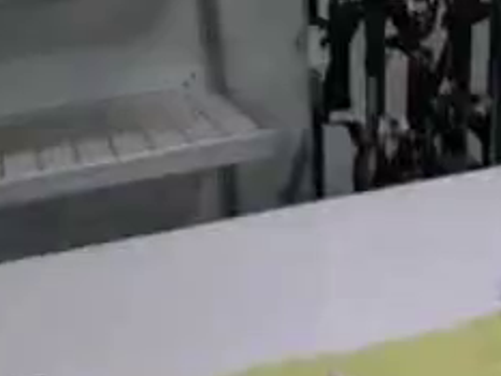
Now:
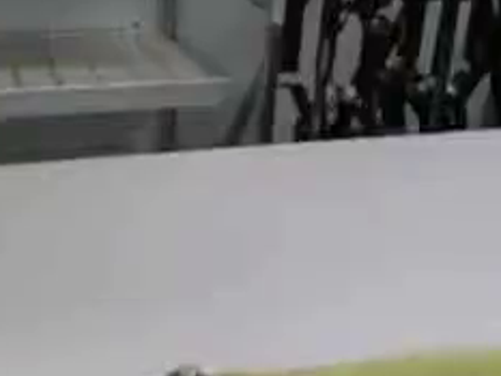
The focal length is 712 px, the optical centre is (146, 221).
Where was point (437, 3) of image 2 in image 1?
[484, 24]
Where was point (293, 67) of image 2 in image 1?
[346, 104]
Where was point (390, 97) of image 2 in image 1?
[447, 123]
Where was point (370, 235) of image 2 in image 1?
[411, 286]
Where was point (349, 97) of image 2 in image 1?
[403, 130]
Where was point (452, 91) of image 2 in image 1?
out of view
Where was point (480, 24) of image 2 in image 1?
out of view
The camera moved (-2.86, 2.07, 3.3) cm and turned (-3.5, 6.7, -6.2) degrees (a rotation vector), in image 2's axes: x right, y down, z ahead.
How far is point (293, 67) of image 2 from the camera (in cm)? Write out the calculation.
In image 1: (346, 104)
Lens distortion: small
Without the rotation = (346, 104) rotated by (3.5, -6.7, 6.2) degrees = (274, 80)
Parallax in x = 274 − 293 = -19 px
Pixels from centre = 274 − 146 = 128 px
Depth = (focal length × move right − pixels from centre × move ahead) ÷ parallax = (712 × (-2.86) − 128 × 3.3) ÷ (-19) = (-2036.32 − 422.4) ÷ (-19) = -2458.72 ÷ (-19) = 129.4 cm
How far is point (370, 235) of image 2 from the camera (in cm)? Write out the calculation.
In image 1: (411, 286)
Lens distortion: small
Without the rotation = (411, 286) rotated by (3.5, -6.7, 6.2) degrees = (313, 264)
Parallax in x = 313 − 370 = -57 px
Pixels from centre = 313 − 146 = 167 px
Depth = (focal length × move right − pixels from centre × move ahead) ÷ parallax = (712 × (-2.86) − 167 × 3.3) ÷ (-57) = (-2036.32 − 551.1) ÷ (-57) = -2587.42 ÷ (-57) = 45.4 cm
